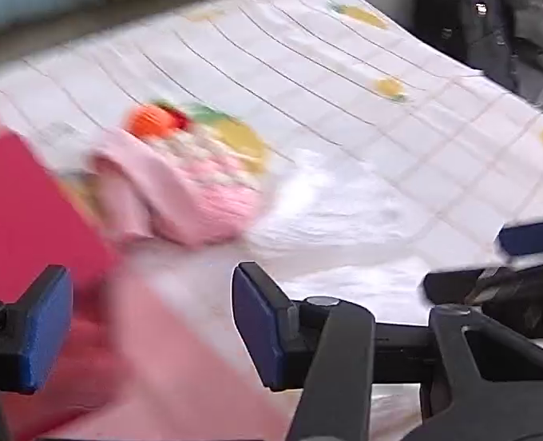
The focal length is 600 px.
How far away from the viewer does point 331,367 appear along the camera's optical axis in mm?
86

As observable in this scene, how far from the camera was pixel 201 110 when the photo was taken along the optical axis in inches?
21.40

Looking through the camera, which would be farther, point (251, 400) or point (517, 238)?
point (251, 400)

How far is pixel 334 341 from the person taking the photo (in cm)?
9.5

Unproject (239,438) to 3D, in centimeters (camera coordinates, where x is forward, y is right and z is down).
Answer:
(32.3, -1.4, 12.4)

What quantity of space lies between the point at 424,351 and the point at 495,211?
1.407 ft

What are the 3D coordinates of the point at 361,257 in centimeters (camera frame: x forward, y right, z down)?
(43.6, 6.7, 2.8)

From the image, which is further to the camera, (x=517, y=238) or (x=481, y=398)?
(x=517, y=238)

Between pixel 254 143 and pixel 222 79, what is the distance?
105 millimetres

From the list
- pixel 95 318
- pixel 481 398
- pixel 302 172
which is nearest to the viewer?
pixel 481 398

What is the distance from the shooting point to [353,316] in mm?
105

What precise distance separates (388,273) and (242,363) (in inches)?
5.17

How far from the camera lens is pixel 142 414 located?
0.323 metres

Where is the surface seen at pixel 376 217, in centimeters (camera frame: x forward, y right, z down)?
(46.9, 8.4, -0.1)

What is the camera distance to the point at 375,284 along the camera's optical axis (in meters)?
0.420

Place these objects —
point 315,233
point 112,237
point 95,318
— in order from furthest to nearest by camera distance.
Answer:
point 315,233, point 112,237, point 95,318

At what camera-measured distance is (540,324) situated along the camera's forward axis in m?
0.193

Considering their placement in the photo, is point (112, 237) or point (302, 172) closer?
point (112, 237)

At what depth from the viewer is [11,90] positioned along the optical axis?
0.522m

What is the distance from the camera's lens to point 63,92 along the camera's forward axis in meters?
0.529

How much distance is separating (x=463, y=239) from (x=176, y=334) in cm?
23.9

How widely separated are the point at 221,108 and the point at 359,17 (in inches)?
11.98
